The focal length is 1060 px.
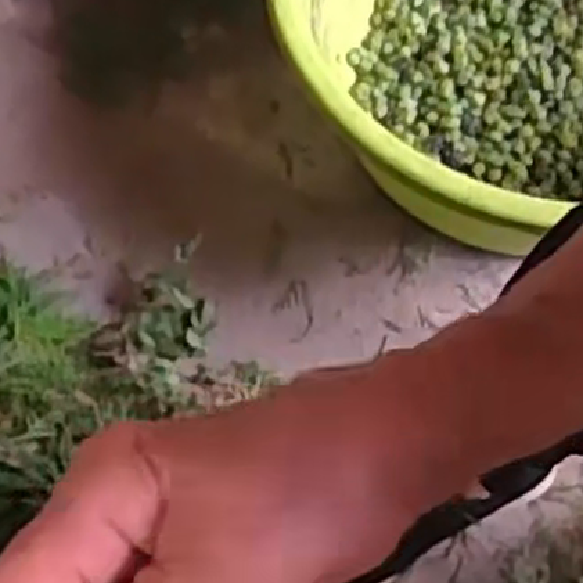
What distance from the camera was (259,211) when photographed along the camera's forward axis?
89.8cm

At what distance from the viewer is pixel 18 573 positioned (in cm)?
25.8

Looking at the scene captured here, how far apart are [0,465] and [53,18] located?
1.409ft

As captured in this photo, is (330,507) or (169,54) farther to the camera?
(169,54)

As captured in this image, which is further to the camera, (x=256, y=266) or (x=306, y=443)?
(x=256, y=266)

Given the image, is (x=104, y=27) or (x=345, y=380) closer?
(x=345, y=380)

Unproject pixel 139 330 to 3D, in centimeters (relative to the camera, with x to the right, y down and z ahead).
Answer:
(-11.8, 3.0, 84.2)

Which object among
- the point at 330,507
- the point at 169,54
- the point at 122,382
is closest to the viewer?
the point at 330,507

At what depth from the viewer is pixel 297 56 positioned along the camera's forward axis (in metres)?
0.777

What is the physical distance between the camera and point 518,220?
708mm

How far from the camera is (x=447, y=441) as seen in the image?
0.922ft

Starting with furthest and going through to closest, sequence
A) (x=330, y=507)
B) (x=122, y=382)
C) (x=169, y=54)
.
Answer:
(x=169, y=54) > (x=122, y=382) > (x=330, y=507)

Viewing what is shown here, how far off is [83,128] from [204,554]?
0.737 metres

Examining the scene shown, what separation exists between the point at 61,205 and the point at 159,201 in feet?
0.275

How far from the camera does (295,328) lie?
86.9cm

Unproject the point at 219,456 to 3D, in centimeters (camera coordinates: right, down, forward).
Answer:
(-1.7, 4.0, 26.4)

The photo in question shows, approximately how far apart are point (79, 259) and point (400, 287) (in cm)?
27.1

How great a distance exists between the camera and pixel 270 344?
2.831 feet

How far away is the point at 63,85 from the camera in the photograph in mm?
960

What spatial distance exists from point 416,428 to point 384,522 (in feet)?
0.082

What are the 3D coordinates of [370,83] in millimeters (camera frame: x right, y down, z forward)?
(71, -187, 947)

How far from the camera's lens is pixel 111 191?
0.924 m

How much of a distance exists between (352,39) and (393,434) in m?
0.759
